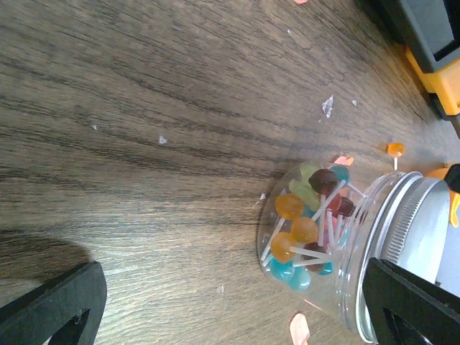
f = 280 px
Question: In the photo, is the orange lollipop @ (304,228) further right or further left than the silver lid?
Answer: left

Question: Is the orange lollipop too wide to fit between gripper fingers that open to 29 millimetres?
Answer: no

